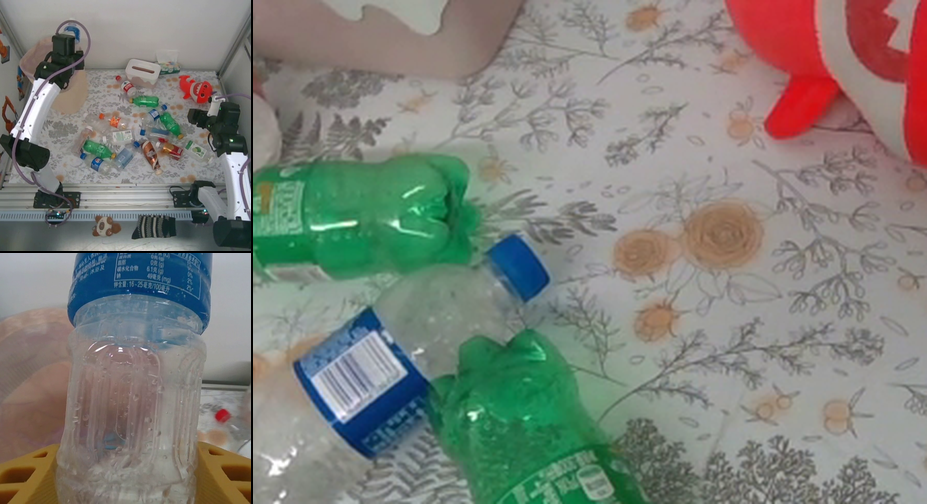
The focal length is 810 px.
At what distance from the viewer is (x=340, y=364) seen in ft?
1.12

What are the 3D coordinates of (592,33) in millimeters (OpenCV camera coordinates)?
(2, -131, 491)

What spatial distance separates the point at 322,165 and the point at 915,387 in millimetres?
296

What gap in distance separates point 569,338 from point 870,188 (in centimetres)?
16.4

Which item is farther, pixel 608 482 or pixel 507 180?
pixel 507 180

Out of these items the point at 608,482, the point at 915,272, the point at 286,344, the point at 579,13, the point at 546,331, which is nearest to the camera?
the point at 608,482

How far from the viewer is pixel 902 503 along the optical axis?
0.32 m

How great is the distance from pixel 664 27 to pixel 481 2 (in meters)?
0.11

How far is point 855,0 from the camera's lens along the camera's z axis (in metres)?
0.36

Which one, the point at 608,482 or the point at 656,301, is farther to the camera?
the point at 656,301

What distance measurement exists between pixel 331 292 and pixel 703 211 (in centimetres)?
20.1

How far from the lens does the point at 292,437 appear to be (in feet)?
1.12

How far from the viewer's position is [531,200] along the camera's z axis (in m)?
0.44

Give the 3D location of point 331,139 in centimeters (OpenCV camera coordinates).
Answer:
(-15.5, -6.8, 49.7)

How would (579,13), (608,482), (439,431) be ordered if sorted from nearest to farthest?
(608,482), (439,431), (579,13)

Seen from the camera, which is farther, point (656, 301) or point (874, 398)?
point (656, 301)

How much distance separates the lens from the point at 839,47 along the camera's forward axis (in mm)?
367

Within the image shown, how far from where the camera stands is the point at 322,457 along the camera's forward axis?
0.34 metres

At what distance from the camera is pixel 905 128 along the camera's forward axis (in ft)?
1.14

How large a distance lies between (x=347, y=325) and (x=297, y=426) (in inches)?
1.83

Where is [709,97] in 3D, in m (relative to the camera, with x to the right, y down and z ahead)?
(0.066, -0.085, 0.445)

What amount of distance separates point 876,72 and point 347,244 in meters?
0.26

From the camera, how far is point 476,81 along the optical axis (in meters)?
0.49
